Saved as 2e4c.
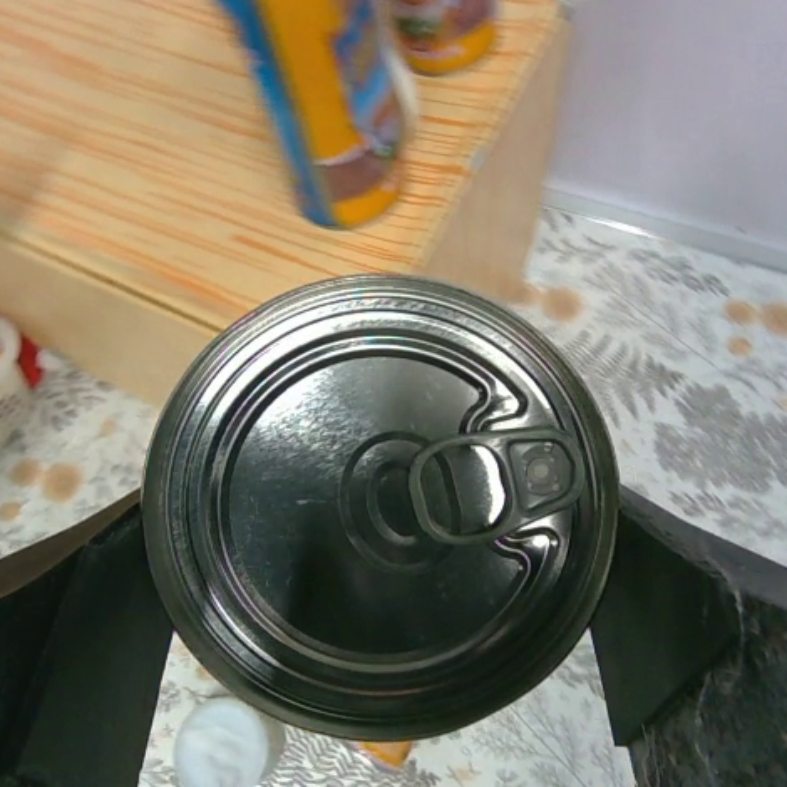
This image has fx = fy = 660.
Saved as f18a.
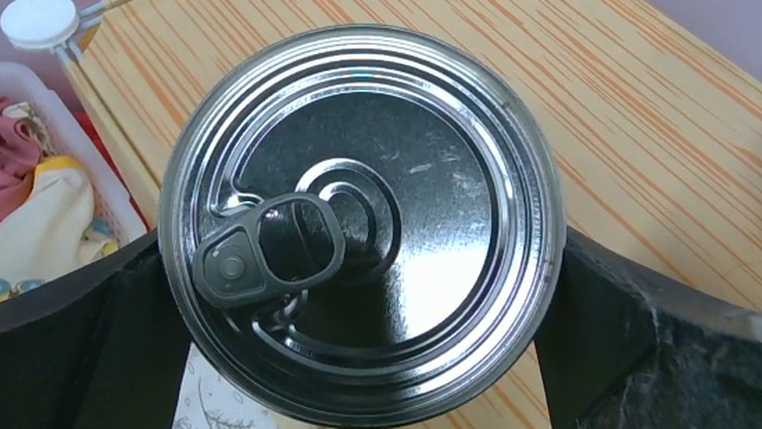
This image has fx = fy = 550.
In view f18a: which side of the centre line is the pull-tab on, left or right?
Left
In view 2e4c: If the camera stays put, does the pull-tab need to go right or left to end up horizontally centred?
Left
